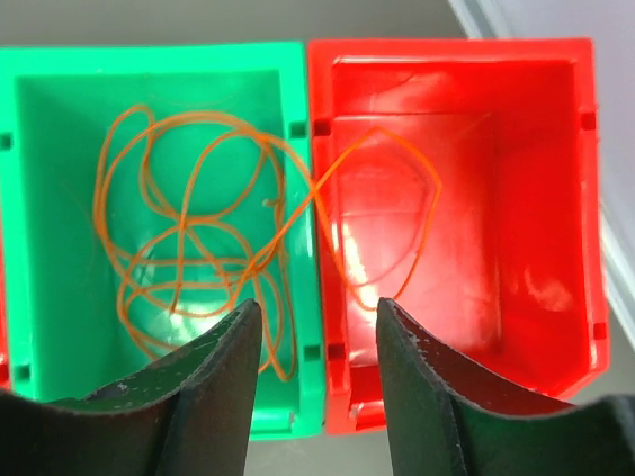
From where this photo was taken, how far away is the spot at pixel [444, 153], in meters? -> About 0.26 meters.
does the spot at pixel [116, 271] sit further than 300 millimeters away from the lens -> no
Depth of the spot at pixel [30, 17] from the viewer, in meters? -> It's about 0.25 meters away.
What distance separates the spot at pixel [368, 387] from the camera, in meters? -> Depth: 0.23 meters.
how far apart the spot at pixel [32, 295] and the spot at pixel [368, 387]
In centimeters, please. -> It comes to 16 centimeters.
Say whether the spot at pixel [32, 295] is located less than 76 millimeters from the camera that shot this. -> no
